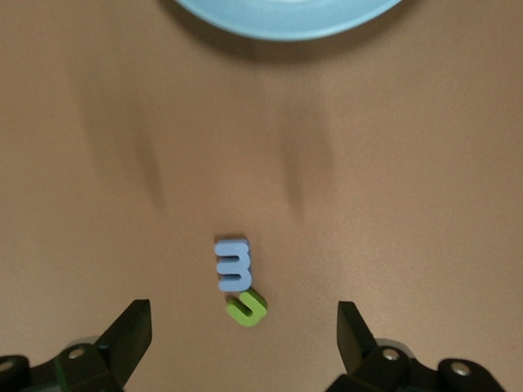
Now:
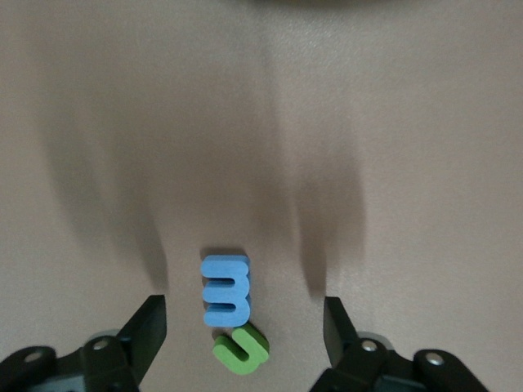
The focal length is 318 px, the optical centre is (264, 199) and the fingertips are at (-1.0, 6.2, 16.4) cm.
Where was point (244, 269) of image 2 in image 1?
[246, 249]
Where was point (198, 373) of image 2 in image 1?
[217, 327]
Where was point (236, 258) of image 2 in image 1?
[240, 241]
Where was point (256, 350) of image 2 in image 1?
[257, 308]
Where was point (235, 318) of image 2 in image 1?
[241, 285]
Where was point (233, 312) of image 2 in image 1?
[239, 281]
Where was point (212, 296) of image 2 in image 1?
[224, 269]
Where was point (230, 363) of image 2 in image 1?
[238, 317]
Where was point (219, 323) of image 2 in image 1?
[229, 289]
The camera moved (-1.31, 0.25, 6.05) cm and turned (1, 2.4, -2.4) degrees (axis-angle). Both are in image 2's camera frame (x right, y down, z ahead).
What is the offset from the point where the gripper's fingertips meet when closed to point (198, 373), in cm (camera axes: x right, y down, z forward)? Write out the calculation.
In image 1: (217, 327)
Lens distortion: small
Corrected for the turn = (217, 327) rotated by (-1, -2.4, 2.4) degrees = (197, 332)
Parallax in y = 332 − 373 = -41 px
Pixels from centre = 332 − 199 = 133 px
Depth = (focal length × move down − pixels from centre × move ahead) ÷ parallax = (318 × 0.25 − 133 × 6.05) ÷ (-41) = (79.5 − 804.65) ÷ (-41) = -725.15 ÷ (-41) = 17.7 cm
Right of the camera = (x − centre x) × depth ÷ focal length = (198 − 264) × 17.7 ÷ 318 = -3.7 cm
Down from the camera = (y − centre y) × depth ÷ focal length = (373 − 199) × 17.7 ÷ 318 = 9.7 cm
Offset = (right, down, depth) − fingertips = (-3.7, 9.7, 17.7) − (-1.0, 6.2, 16.4) = (-2.7, 3.5, 1.3) cm
Between the fingers? no
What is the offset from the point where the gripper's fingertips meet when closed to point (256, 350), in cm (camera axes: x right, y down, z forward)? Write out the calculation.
In image 1: (257, 308)
Lens distortion: small
Corrected for the turn = (257, 308) rotated by (-1, -2.4, 2.4) degrees = (239, 314)
Parallax in y = 314 − 350 = -36 px
Pixels from centre = 314 − 199 = 115 px
Depth = (focal length × move down − pixels from centre × move ahead) ÷ parallax = (318 × 0.25 − 115 × 6.05) ÷ (-36) = (79.5 − 695.75) ÷ (-36) = -616.25 ÷ (-36) = 17.1 cm
Right of the camera = (x − centre x) × depth ÷ focal length = (256 − 264) × 17.1 ÷ 318 = -0.4 cm
Down from the camera = (y − centre y) × depth ÷ focal length = (350 − 199) × 17.1 ÷ 318 = 8.1 cm
Offset = (right, down, depth) − fingertips = (-0.4, 8.1, 17.1) − (-1.0, 6.2, 16.4) = (0.6, 1.9, 0.7) cm
Between the fingers? no
